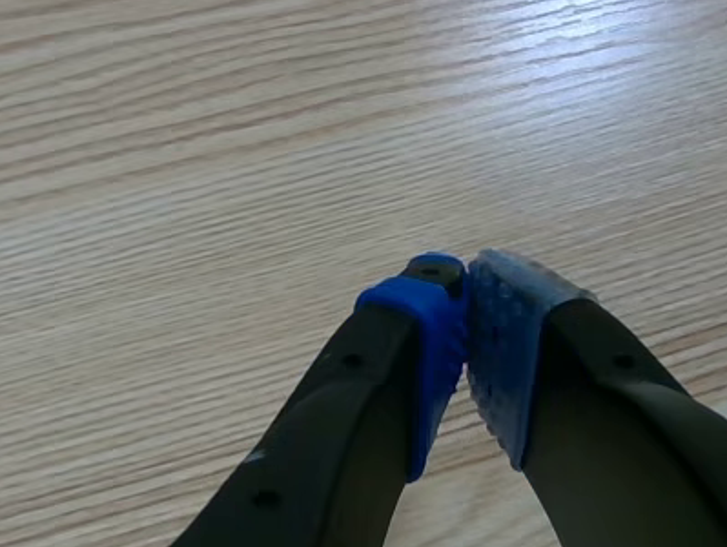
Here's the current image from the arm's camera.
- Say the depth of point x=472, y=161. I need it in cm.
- Depth: 17.3cm.
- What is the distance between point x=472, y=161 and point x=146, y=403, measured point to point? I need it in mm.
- Roughly 95mm.
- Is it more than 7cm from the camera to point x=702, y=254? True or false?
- true
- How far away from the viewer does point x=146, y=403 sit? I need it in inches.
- Its depth is about 6.6in.
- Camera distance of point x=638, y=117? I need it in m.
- Roughly 0.173m from the viewpoint.
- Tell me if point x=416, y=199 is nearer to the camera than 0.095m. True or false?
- false
